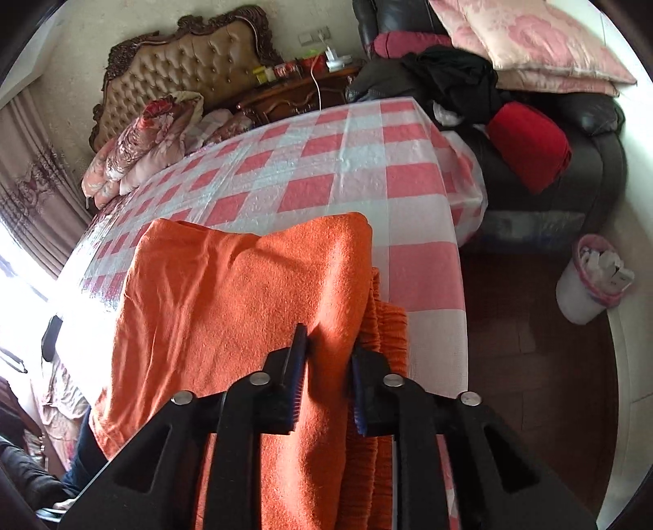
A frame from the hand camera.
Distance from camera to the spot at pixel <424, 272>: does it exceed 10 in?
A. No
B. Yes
A.

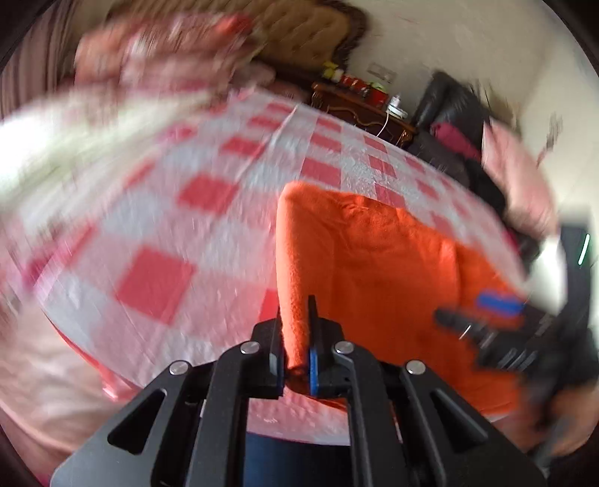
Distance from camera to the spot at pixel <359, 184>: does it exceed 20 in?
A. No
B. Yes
A.

